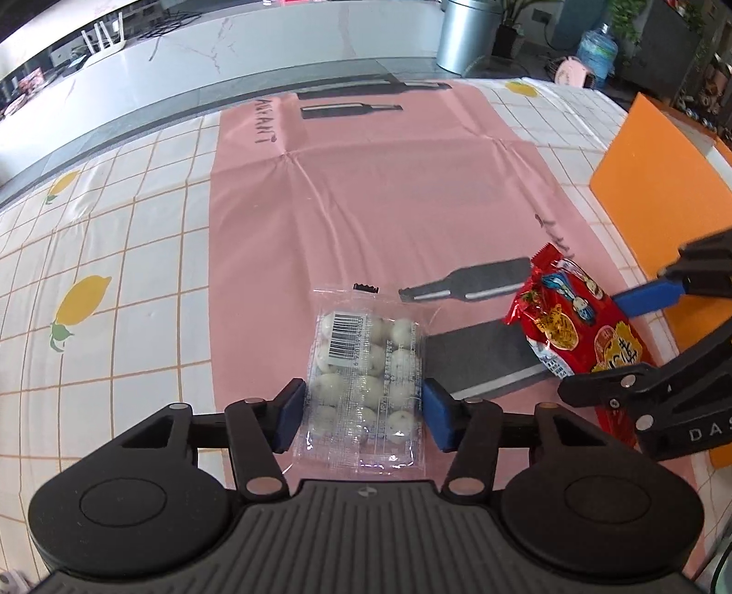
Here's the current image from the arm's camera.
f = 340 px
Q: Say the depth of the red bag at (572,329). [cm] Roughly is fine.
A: It's 16 centimeters away.
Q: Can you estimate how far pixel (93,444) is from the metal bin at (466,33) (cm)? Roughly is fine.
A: Looks like 166 centimeters.
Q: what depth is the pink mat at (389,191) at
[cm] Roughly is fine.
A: It's 24 centimeters away.
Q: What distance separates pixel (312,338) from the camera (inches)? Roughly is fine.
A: Roughly 7 inches from the viewpoint.
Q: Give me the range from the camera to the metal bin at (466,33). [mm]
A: Estimated at 1103 millimeters.
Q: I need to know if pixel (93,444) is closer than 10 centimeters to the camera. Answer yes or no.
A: No
